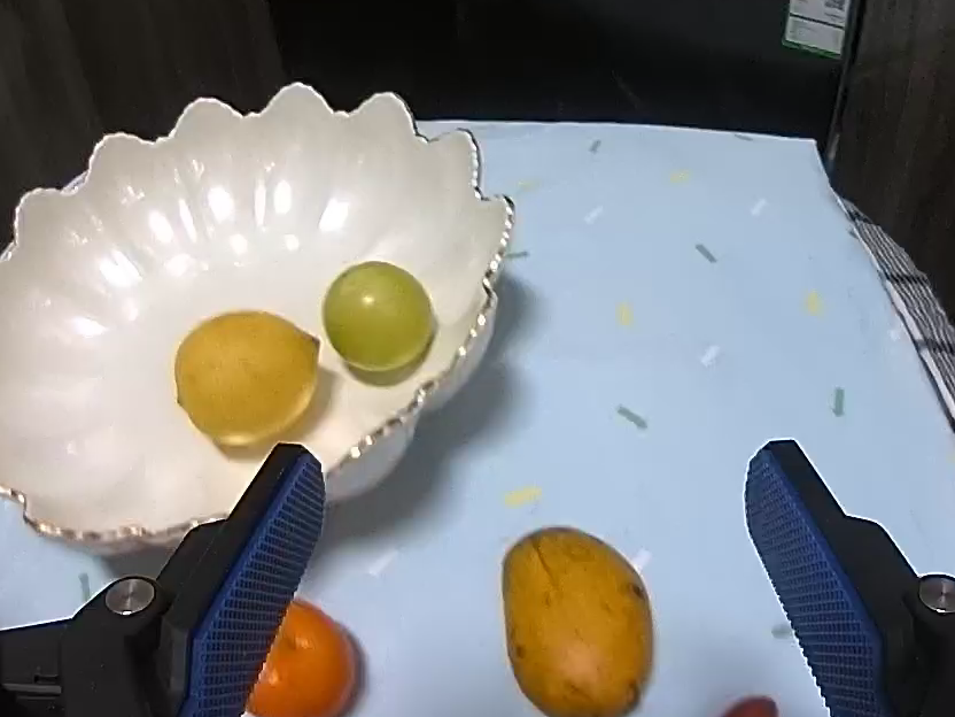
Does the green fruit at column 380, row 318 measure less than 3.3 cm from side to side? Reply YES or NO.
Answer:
NO
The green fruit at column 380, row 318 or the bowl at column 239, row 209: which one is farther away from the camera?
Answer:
The farther one is the bowl.
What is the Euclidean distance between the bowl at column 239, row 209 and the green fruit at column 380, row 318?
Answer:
I get 15.7 cm.
